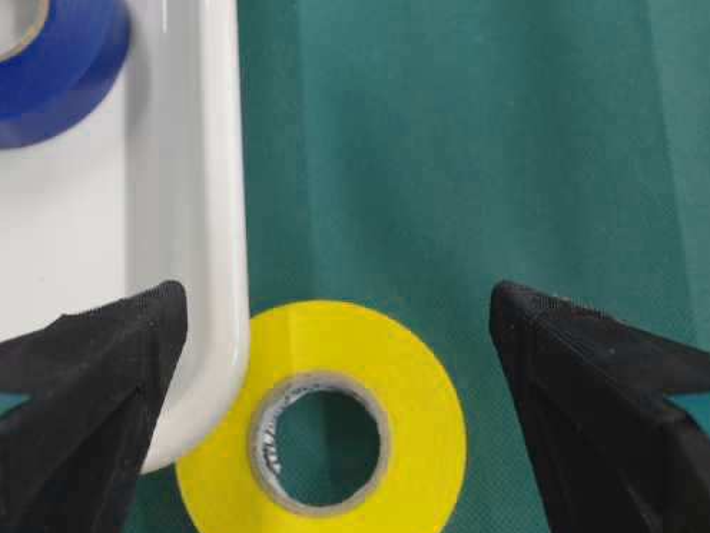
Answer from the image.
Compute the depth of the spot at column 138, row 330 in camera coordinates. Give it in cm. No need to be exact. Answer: about 14 cm
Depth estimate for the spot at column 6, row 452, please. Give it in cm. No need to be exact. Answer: about 10 cm
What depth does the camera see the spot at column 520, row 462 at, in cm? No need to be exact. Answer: about 24 cm
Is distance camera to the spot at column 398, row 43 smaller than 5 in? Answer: nope
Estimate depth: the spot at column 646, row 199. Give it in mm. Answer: about 263 mm
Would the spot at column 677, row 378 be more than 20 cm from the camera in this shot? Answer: nope
